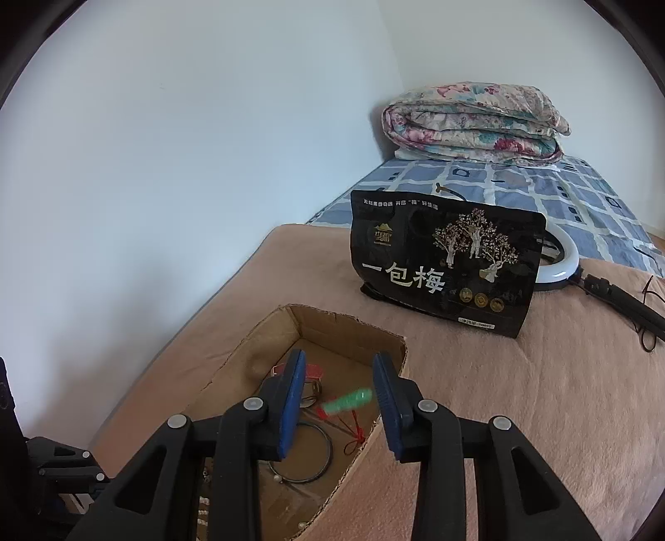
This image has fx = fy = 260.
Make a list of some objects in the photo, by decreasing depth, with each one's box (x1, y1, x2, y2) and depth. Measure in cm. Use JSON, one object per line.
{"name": "floral folded quilt", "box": [382, 82, 570, 167], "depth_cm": 58.0}
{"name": "cardboard box", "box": [185, 305, 406, 541], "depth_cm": 29.1}
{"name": "black snack bag", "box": [351, 190, 546, 338], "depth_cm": 24.7}
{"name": "red string", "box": [338, 409, 365, 456], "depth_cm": 21.9}

